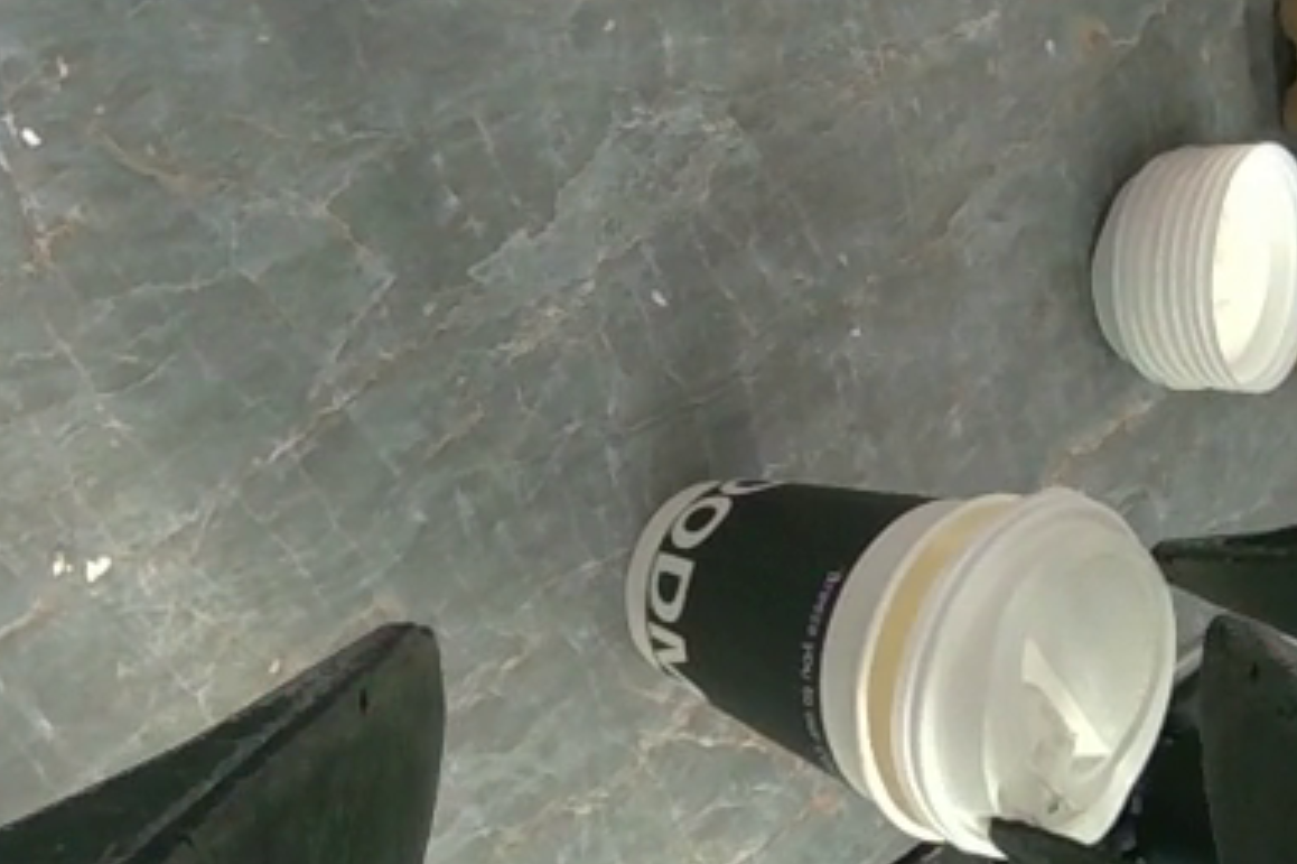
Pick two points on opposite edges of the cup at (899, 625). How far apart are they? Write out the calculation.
True size: about 7.8 cm
Edges: (895, 823), (903, 497)
Size in pixels = sqrt((903 - 895)^2 + (823 - 497)^2) = 326 px
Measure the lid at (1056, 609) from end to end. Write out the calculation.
True size: about 7.4 cm
Edges: (1006, 813), (1084, 500)
Size in pixels = sqrt((1084 - 1006)^2 + (813 - 500)^2) = 323 px
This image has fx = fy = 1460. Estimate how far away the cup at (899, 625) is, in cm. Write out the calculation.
Depth = focal length * true size / size in pixels = 1460 * 7.8 / 326 = 34.9 cm
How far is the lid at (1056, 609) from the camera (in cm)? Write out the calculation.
Depth = focal length * true size / size in pixels = 1460 * 7.4 / 323 = 33.4 cm
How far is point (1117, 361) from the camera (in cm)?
57.2
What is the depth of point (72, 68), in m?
0.297
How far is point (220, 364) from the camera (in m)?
0.327
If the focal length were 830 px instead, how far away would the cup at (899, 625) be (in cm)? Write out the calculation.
Depth = focal length * true size / size in pixels = 830 * 7.8 / 326 = 19.9 cm
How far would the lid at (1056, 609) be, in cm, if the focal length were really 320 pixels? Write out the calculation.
Depth = focal length * true size / size in pixels = 320 * 7.4 / 323 = 7.3 cm
